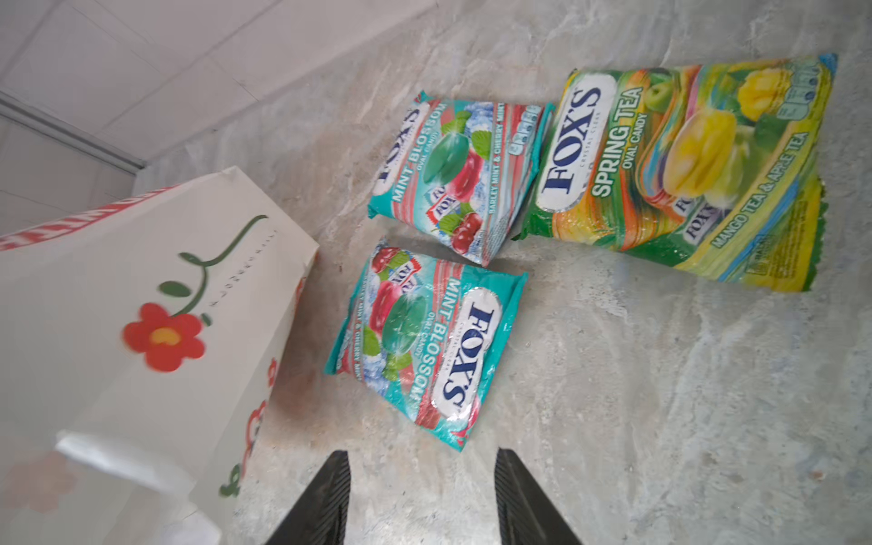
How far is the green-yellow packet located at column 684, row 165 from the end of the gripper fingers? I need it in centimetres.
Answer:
22.6
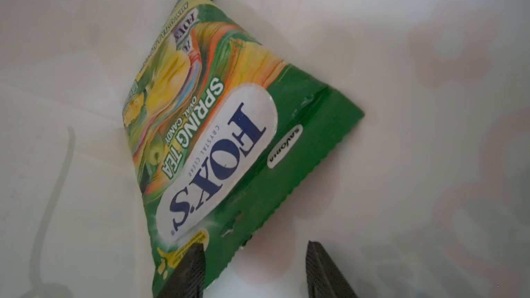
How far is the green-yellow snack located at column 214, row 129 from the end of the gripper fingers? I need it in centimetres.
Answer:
6.0
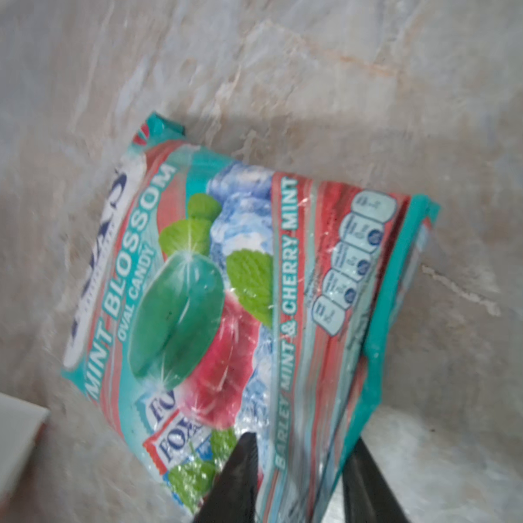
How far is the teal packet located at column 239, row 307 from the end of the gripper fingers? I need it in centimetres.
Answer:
4.7
